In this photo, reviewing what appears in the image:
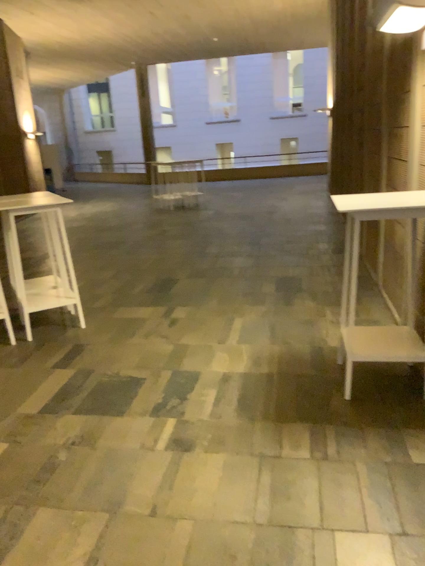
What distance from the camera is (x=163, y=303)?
486cm

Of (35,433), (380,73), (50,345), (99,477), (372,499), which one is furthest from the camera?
(380,73)

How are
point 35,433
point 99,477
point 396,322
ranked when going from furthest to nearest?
point 396,322 > point 35,433 > point 99,477

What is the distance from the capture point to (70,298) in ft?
14.2

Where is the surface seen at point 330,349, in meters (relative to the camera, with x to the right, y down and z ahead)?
(0.90, 0.55, 3.61)

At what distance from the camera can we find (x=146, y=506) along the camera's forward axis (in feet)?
7.04

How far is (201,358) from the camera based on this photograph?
11.8 ft

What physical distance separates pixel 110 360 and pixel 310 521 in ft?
6.80

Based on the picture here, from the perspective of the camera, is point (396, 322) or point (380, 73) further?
point (380, 73)

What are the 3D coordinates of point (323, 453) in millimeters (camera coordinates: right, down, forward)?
(573, 906, 2428)

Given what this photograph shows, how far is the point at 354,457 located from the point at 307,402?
550 mm

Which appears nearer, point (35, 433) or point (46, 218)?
point (35, 433)

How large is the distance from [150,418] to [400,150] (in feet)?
8.18

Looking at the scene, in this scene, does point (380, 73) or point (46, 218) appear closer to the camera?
point (46, 218)

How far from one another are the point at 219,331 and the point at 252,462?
174 cm

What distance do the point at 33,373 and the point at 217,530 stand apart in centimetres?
205

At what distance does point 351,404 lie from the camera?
2836mm

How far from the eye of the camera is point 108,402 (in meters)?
3.05

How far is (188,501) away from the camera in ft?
7.07

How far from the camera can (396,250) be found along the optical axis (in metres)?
3.62

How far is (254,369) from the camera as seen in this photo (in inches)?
133

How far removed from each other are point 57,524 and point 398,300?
2746 mm

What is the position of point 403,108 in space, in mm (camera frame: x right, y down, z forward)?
(1330, -1173, 3291)
